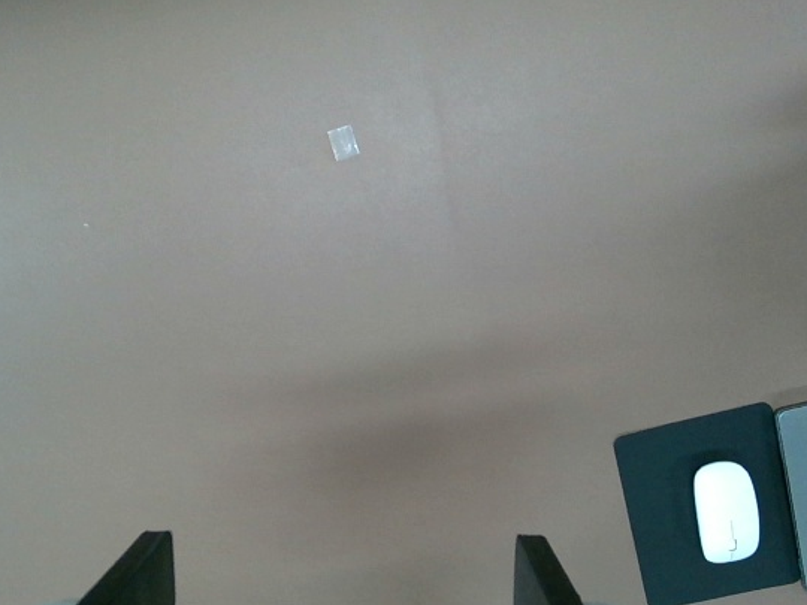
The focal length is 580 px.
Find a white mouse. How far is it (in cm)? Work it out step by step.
Position in the image: (725, 496)
Opposite edges: (696, 515), (757, 507)
Size in pixels = √((757 - 696)² + (515 - 507)²) = 62 px
Real size ≈ 6.0 cm
Depth = focal length · real size / size in pixels = 580 · 6.0 / 62 = 56.1 cm
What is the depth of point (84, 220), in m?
0.60
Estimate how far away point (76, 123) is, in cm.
57.9
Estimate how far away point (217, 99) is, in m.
0.57
